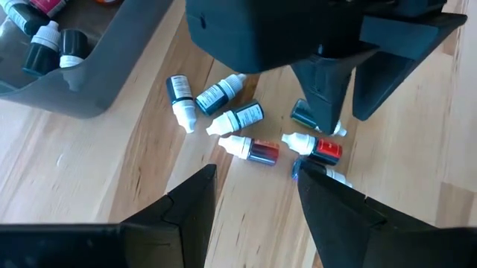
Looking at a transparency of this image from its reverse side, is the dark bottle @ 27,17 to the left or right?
Right
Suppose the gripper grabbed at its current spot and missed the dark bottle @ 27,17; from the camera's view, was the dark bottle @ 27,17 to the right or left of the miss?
Left
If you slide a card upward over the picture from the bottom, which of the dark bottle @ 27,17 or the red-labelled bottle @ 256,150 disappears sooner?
The red-labelled bottle
